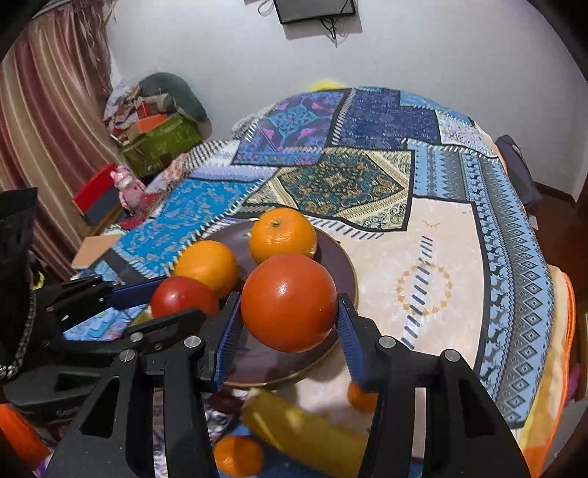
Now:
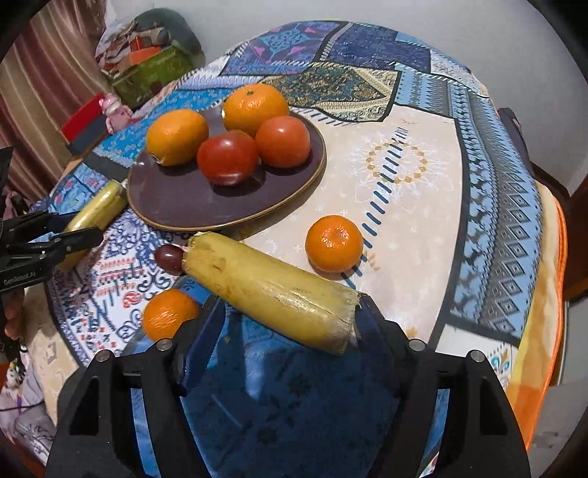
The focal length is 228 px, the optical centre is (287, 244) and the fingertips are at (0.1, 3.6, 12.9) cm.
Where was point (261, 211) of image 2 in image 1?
[307, 366]
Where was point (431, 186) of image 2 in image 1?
[456, 314]
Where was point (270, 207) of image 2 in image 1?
[316, 361]
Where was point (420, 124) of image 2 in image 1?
[442, 225]
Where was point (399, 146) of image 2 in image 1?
[426, 269]
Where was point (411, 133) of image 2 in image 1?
[435, 245]
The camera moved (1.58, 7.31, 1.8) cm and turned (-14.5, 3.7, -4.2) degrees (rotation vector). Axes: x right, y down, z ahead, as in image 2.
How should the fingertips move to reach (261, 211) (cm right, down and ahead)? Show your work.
Same point in image 1: (307, 366)
Lens distortion: too large to triangulate
Estimated depth ≈ 15.2 cm
Right of the camera = (x - centre x) · depth / focal length = (261 - 287) · 15.2 / 228 = -1.7 cm
Down from the camera = (y - centre y) · depth / focal length = (211 - 244) · 15.2 / 228 = -2.2 cm
From the fingertips = (right, down, depth) - fingertips = (-1.7, -2.2, 15.2) - (0.1, 3.6, 12.9) = (-1.8, -5.8, 2.3) cm
Is that point where the fingertips would close? no
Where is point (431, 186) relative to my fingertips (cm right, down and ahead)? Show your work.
Same point in image 1: (456, 314)
Lens distortion: too large to triangulate
Estimated depth ≈ 14.7 cm
Right of the camera ≈ 11.2 cm
Down from the camera ≈ -4.5 cm
From the fingertips = (right, down, depth) - fingertips = (11.2, -4.5, 14.7) - (0.1, 3.6, 12.9) = (11.1, -8.1, 1.8) cm
Is that point where the fingertips would close? no
